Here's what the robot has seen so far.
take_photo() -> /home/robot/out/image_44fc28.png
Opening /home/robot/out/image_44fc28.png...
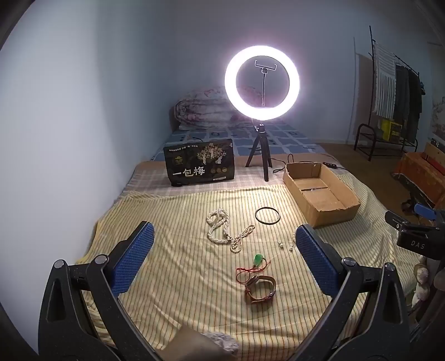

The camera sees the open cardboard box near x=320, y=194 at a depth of 50cm.
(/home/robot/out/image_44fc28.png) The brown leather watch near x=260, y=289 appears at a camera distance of 27cm.
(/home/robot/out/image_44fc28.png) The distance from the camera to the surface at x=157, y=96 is 96cm.
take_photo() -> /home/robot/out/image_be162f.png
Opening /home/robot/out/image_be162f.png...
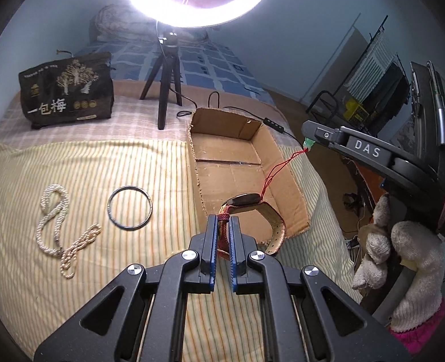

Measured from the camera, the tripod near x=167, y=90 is 31cm away.
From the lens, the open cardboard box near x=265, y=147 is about 37cm away.
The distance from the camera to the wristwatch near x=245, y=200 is 14cm.
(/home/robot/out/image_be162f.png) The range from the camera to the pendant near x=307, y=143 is 17cm.
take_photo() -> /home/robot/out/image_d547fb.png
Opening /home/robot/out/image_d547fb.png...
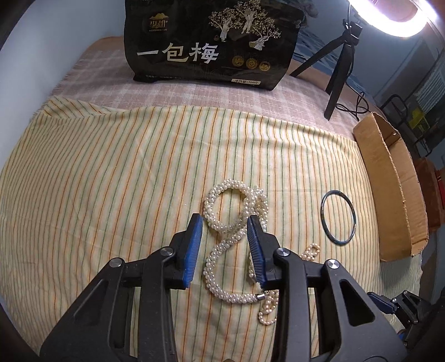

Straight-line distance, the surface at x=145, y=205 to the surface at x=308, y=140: 21cm.
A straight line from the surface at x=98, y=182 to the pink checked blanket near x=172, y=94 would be 15cm long.
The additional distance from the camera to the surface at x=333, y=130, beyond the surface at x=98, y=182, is 11cm.
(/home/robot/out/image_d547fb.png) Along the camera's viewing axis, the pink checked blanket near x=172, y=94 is 20cm out.
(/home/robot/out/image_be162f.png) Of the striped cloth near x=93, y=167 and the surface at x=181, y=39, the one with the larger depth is the surface at x=181, y=39.
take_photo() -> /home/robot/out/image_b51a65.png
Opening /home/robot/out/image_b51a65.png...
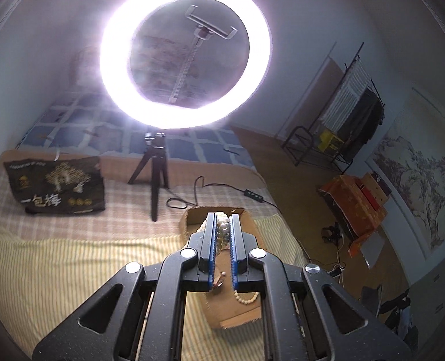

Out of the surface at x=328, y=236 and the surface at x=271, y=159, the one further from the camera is the surface at x=271, y=159.
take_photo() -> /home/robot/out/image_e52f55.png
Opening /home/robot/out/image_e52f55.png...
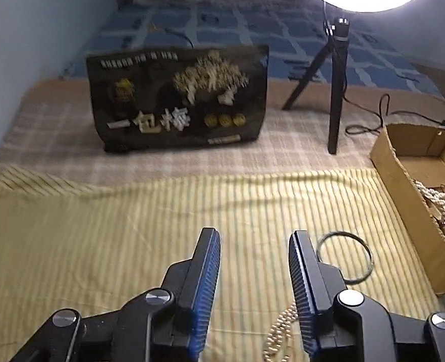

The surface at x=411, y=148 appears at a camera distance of 44cm.
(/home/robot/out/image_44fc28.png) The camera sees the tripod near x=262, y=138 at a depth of 59cm.
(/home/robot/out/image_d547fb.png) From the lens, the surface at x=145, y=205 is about 14cm away.
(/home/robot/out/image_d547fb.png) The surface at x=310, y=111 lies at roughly 25cm from the camera.
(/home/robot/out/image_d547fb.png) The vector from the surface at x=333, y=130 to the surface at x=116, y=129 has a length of 32cm.
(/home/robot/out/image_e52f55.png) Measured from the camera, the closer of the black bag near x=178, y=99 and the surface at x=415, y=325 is the surface at x=415, y=325.
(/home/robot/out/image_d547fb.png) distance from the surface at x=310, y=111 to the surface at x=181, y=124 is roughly 21cm
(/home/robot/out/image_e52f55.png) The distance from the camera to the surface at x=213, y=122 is 42cm.
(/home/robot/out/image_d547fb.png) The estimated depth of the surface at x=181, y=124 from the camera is 18cm.
